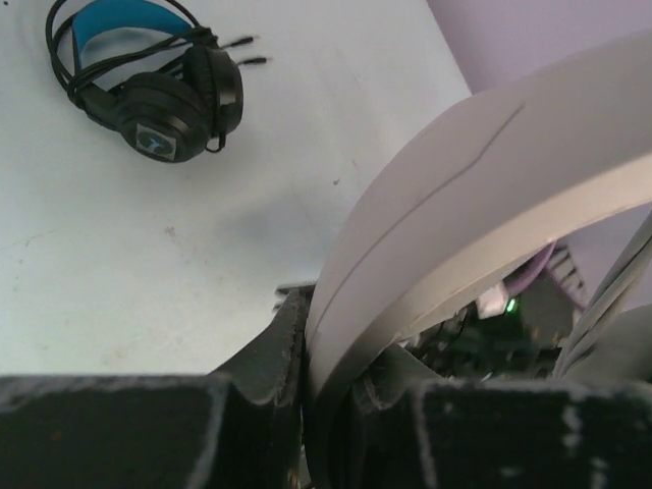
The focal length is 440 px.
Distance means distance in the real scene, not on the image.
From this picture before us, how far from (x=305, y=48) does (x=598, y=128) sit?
662 millimetres

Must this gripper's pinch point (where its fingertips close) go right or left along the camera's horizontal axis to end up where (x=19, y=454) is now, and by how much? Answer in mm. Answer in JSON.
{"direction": "left", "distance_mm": 22}

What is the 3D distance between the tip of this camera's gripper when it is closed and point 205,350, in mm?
385

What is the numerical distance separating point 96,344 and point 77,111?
0.844ft

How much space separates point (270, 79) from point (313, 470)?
0.594 meters

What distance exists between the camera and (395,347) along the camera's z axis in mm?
92

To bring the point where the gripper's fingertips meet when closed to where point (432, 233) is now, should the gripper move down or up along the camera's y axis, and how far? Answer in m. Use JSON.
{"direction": "up", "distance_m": 0.020}

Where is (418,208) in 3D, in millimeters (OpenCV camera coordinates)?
(16, -6, 76)

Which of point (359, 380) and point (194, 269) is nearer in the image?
point (359, 380)

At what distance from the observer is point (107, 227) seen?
0.476 metres

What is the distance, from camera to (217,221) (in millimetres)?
535

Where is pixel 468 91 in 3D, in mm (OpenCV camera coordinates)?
(266, -287, 813)

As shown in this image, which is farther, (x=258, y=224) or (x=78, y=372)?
(x=258, y=224)

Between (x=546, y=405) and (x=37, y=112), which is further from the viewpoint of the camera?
(x=37, y=112)

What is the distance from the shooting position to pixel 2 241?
1.412ft

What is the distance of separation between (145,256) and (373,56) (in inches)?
19.07

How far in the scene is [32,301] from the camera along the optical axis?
431 millimetres

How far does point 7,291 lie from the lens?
1.388 ft

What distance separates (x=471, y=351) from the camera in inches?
15.59

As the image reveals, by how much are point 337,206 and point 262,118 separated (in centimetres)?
15.8

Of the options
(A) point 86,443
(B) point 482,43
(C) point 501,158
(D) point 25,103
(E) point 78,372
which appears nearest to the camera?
(A) point 86,443

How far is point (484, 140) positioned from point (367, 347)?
0.137 ft

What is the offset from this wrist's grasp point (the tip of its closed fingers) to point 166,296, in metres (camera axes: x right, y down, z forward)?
(-0.177, 0.040, 0.340)

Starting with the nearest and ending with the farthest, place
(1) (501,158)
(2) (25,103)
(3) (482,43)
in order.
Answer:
(1) (501,158), (2) (25,103), (3) (482,43)

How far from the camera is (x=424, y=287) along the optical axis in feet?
0.231

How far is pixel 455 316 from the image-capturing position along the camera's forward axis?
384mm

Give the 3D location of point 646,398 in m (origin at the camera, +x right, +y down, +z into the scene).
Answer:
(0.025, 0.012, 0.034)
